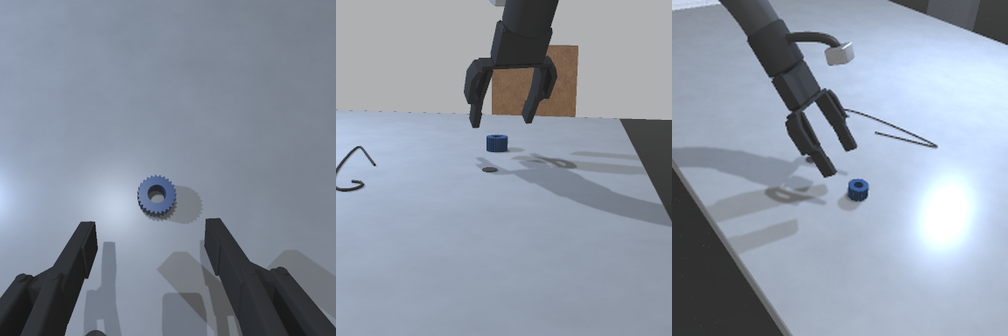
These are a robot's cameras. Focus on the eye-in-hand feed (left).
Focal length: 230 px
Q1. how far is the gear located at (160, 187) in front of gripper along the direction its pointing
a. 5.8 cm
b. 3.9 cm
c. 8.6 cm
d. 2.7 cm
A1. a. 5.8 cm

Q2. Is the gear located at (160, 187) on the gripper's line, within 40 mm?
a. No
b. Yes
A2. b. Yes

